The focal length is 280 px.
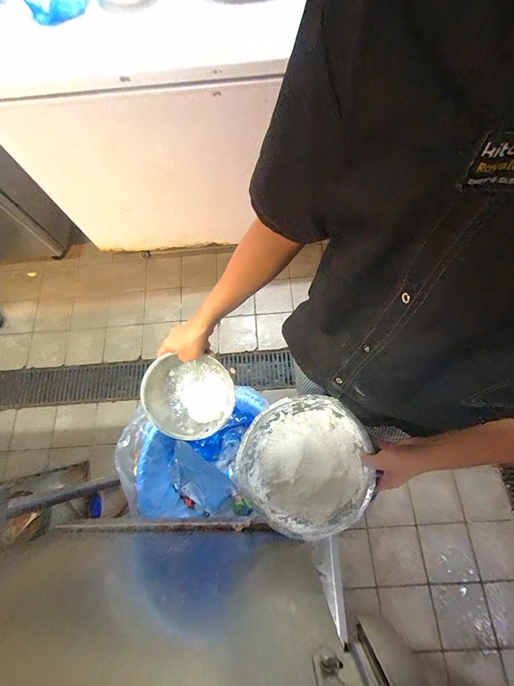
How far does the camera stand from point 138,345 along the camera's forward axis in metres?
1.545

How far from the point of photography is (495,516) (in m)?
1.278

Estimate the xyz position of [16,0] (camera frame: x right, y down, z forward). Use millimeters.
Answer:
(-845, -1198, 995)

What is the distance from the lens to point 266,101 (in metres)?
1.303

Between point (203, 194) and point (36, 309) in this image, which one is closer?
point (203, 194)

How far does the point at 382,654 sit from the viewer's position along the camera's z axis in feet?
3.573

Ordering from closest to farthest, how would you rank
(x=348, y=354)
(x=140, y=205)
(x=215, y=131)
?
(x=348, y=354), (x=215, y=131), (x=140, y=205)

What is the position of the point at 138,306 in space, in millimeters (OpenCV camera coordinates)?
(-672, -208, 1613)

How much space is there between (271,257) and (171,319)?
1249 mm

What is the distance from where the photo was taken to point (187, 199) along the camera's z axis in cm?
138.7

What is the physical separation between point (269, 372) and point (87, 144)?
1197 mm

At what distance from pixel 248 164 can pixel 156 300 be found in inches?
34.24

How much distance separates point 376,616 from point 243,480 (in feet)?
3.579

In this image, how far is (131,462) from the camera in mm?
848

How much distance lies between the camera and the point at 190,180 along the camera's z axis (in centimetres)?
131.9

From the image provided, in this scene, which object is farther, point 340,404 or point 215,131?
point 215,131

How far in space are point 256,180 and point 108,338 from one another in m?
1.435

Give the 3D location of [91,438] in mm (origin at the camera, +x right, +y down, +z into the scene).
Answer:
(-787, 457, 1354)

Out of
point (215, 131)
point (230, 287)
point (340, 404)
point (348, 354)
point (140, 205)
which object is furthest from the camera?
point (140, 205)

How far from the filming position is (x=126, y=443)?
845 millimetres

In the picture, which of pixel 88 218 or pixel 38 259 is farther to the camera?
pixel 38 259

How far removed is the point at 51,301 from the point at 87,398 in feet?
2.043

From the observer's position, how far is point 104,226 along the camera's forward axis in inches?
58.20
